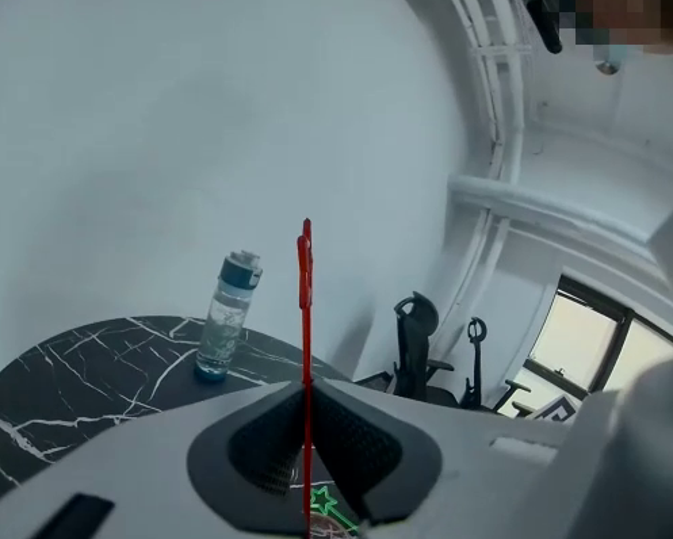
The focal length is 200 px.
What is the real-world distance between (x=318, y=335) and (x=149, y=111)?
115.1cm

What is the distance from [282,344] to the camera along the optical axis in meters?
0.60

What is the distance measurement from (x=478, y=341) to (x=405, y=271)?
732mm

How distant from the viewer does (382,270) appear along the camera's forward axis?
1288mm

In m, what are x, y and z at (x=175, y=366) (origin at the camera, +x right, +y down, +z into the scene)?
(-0.313, 0.193, 0.305)

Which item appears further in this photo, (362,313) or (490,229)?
(490,229)

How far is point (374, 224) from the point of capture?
1092 millimetres

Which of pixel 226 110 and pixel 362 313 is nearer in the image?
pixel 226 110

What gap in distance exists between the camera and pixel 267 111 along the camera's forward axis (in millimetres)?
528

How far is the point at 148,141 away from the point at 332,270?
852 mm

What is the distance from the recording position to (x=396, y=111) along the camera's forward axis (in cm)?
93.0

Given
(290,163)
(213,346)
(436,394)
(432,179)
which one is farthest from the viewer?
(432,179)

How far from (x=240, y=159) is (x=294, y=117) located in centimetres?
25.0

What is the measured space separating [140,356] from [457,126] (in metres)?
2.31

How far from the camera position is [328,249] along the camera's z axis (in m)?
0.93

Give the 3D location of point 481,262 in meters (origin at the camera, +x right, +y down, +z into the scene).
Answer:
(1.270, -0.071, 1.636)

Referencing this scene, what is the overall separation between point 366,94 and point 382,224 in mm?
659

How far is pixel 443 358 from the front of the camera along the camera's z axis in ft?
5.39

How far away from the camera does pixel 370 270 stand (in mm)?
1201

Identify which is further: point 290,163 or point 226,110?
point 290,163

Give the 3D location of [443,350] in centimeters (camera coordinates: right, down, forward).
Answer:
(95.7, 69.8, 166.1)

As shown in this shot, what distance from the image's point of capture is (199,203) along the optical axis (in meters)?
0.49

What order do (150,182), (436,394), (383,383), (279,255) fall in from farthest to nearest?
(383,383) > (436,394) > (279,255) > (150,182)
